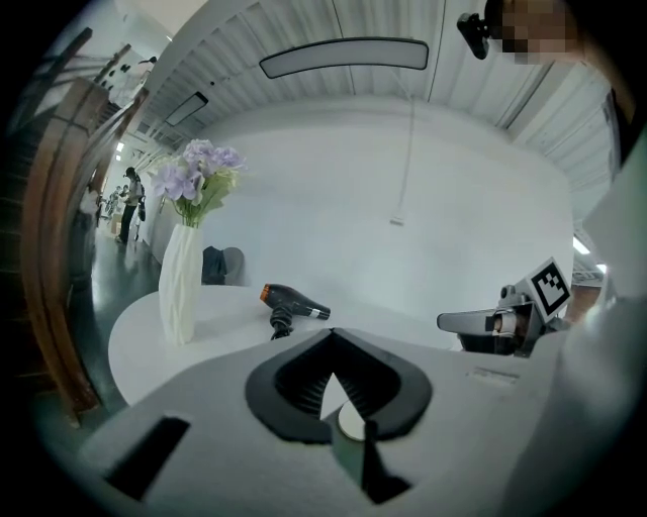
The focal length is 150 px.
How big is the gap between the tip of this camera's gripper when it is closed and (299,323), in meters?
0.371

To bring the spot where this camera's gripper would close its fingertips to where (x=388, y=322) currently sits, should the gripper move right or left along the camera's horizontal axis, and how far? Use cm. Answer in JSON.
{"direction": "right", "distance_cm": 28.2}

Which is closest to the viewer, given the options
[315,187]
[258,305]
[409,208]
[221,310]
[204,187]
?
[204,187]

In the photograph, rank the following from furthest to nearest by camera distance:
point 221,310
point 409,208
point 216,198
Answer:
point 409,208 → point 221,310 → point 216,198

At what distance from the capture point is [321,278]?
40.70 inches

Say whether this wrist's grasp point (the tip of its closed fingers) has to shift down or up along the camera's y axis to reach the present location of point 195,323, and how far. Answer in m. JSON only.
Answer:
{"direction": "down", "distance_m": 0.093}

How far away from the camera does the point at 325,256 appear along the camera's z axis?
103.7 centimetres

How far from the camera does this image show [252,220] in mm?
1230

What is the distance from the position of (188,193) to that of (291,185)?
111.6 cm

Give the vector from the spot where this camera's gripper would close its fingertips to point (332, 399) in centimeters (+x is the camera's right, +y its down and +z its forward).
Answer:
(0.2, 18.1, 8.8)

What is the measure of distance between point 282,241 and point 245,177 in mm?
842

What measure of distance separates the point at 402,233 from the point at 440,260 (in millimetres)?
294

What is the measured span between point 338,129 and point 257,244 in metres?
1.199

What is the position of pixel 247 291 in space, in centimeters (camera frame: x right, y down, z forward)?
(-31.9, 13.8, 57.1)

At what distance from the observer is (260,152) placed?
1.283m

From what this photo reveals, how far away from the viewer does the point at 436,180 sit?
85.5 cm

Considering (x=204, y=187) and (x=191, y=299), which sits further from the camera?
(x=191, y=299)

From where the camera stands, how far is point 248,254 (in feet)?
3.991

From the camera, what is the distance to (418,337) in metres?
0.520

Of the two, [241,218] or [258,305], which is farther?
[241,218]

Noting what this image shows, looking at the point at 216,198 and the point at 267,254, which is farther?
the point at 267,254

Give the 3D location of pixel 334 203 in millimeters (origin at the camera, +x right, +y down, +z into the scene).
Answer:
(58, -383, 1042)

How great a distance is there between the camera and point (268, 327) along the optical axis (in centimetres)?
37.0

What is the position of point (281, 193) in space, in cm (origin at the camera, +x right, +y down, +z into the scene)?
(-36.2, -52.6, 116.8)

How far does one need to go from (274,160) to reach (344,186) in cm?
74.0

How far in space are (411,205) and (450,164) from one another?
48.7 cm

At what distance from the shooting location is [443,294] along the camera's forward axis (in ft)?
2.655
